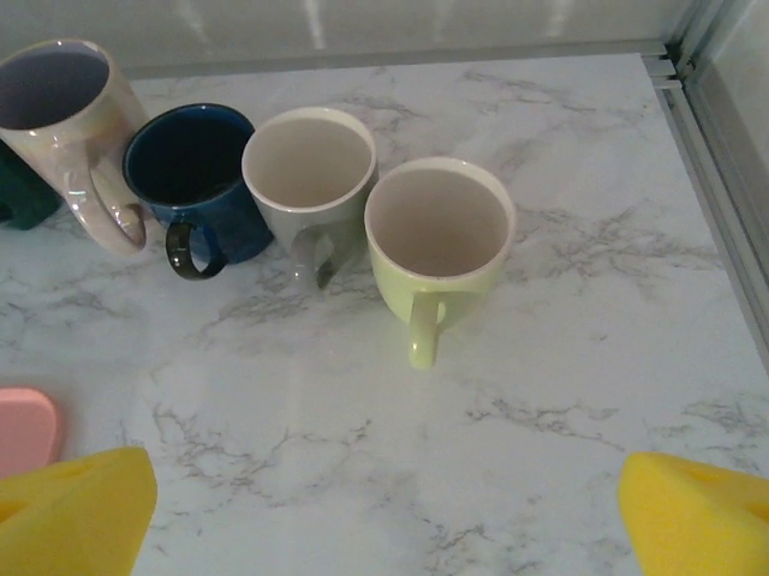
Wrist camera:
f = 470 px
**Relative to my fingertips, how far to the side is the pink tray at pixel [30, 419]? In cm, please. Use signs: + is right.**
-24

**Where does the green mug at pixel [30, 201] sit, left or right, with respect to the gripper?**
left

**How far in front of the tool tip does the green mug at pixel [30, 201] sit along the gripper's axis, ignoring sideways offset? In cm, please.**
29

**distance from fingertips to the dark blue mug at pixel [183, 159]? In cm, please.**
33

**tcp to the pink tray along the approach axis, how far
In cm, please.**
18

